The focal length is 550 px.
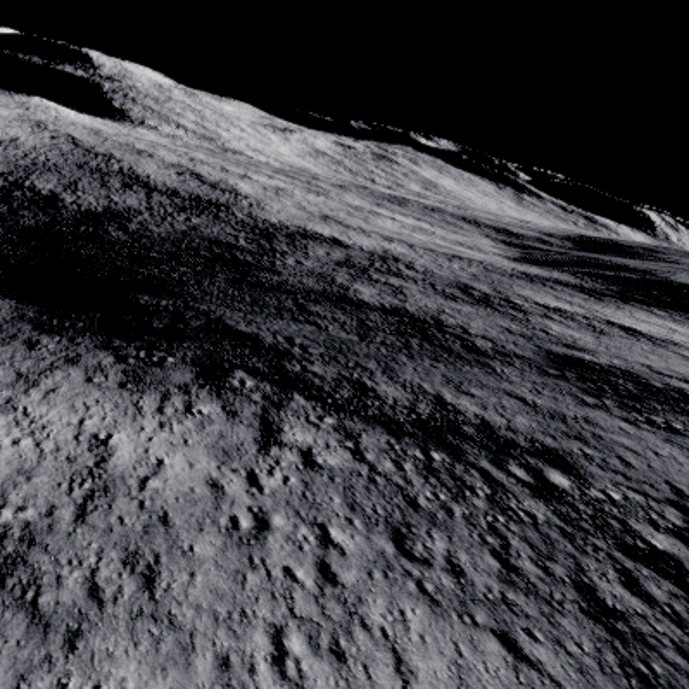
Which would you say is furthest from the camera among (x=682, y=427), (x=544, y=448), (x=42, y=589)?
(x=682, y=427)

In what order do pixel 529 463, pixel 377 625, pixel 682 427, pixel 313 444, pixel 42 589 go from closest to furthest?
pixel 42 589 → pixel 377 625 → pixel 313 444 → pixel 529 463 → pixel 682 427

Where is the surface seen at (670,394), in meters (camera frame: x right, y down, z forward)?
(17.69, 2.45, 33.48)

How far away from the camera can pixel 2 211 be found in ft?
174

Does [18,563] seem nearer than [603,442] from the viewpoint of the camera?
Yes

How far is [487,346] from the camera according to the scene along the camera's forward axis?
37391 millimetres

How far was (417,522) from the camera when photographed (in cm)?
1672

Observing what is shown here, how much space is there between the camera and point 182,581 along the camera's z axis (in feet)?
40.1

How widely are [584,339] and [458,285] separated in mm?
14962

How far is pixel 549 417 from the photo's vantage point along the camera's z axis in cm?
2716

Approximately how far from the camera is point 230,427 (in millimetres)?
20121

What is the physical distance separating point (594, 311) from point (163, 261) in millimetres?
42016

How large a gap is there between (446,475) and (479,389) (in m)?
10.1

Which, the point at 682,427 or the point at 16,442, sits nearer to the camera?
the point at 16,442

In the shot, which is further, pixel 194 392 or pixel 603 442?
pixel 603 442

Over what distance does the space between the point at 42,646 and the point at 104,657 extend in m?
1.11

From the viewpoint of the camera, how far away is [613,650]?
13.7 m

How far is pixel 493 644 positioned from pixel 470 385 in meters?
17.4

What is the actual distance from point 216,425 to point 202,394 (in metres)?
2.97

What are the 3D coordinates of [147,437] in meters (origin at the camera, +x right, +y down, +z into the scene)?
(-6.57, 3.03, 18.19)

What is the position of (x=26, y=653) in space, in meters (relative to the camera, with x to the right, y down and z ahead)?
(-5.49, 5.26, 9.65)

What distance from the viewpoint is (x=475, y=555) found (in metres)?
15.9

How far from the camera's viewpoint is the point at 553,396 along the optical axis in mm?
30113
